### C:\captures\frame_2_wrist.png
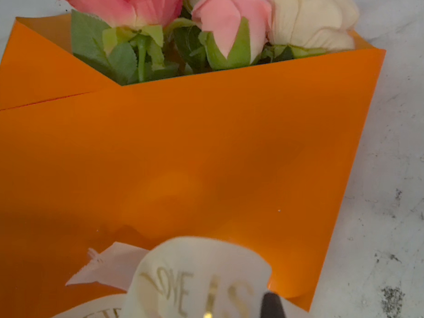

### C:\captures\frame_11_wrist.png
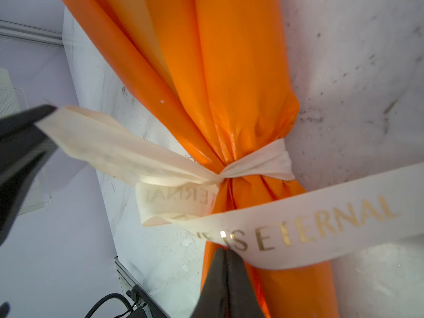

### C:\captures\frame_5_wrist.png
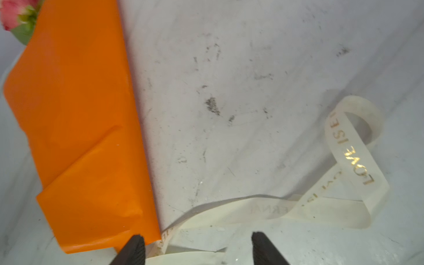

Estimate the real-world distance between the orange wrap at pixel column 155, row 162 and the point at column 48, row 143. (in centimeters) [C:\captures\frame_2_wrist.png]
7.0 centimeters.

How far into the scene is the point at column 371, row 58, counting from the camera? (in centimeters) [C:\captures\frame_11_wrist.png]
7.6 centimeters.

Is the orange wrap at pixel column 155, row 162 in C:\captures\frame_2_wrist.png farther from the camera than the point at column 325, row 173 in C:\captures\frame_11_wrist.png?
Yes.

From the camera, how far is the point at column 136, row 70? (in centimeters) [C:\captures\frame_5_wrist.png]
32.1 centimeters.

